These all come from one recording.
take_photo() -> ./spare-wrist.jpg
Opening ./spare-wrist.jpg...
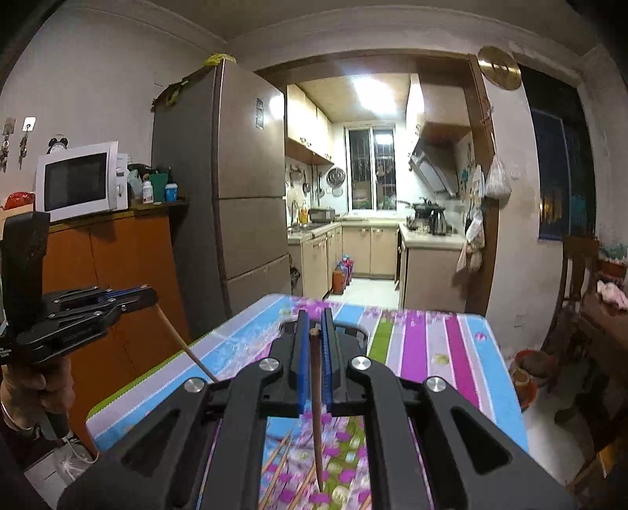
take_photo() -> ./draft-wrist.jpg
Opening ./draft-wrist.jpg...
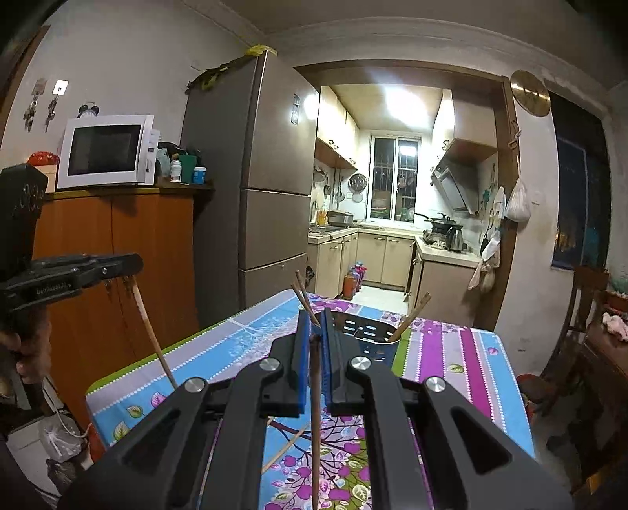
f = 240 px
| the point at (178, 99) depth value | 1.0 metres |
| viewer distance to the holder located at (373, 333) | 0.4 metres |
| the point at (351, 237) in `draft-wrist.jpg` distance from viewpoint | 2.9 metres |
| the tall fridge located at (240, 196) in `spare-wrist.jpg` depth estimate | 1.0 metres |
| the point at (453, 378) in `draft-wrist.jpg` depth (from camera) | 0.4 metres |
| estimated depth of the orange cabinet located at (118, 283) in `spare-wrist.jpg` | 0.7 metres |
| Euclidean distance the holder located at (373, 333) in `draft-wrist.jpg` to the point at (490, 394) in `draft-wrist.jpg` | 0.3 metres |
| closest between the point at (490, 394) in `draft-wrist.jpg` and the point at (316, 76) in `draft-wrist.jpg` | the point at (490, 394) in `draft-wrist.jpg` |
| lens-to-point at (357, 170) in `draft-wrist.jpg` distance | 3.5 metres |
